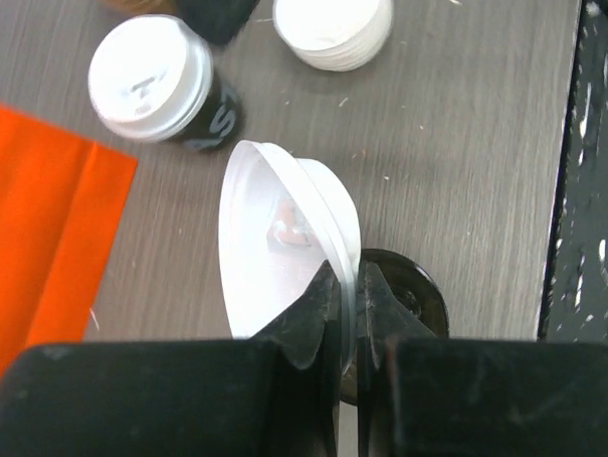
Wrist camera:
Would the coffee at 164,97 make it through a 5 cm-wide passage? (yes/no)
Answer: no
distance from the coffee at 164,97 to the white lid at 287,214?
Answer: 181 mm
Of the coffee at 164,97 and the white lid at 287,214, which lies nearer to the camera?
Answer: the white lid
